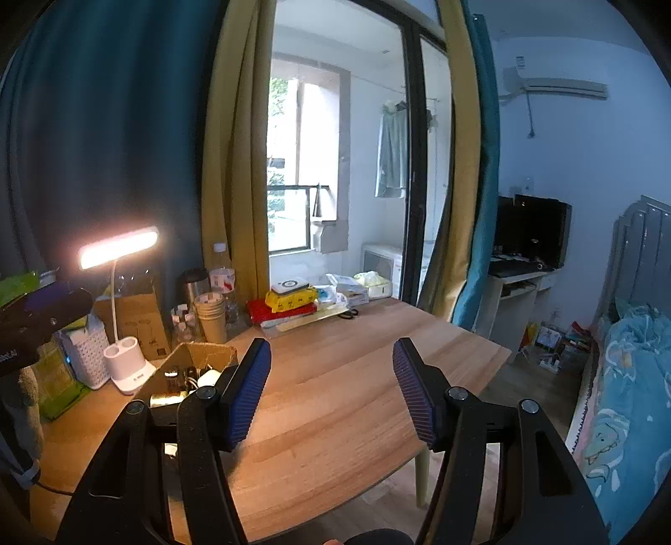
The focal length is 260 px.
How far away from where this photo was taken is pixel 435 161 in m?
1.59

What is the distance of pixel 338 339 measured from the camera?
61.2cm

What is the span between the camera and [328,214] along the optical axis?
255.8 cm

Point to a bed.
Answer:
[628, 377]

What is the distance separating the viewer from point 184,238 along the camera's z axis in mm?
563

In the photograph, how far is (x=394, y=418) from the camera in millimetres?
370

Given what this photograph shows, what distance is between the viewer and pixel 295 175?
2.38 m

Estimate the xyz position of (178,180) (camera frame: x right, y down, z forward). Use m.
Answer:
(-0.378, -0.222, 0.513)

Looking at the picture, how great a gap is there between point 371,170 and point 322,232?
0.81m

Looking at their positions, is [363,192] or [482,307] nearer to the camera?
[482,307]

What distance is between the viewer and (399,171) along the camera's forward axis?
192.4 centimetres

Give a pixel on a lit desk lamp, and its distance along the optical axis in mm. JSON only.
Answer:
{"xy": [119, 246], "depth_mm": 290}

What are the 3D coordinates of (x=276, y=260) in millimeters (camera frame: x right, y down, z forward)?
(-533, -111, 2319)

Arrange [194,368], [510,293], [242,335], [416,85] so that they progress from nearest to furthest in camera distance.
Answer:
[194,368], [242,335], [416,85], [510,293]

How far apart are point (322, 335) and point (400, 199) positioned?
1832 mm

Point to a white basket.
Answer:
[89,352]

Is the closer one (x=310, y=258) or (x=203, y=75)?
(x=203, y=75)

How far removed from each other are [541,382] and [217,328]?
192.1cm

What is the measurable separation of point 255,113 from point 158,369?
60.7 cm

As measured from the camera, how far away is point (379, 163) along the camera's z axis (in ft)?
6.47
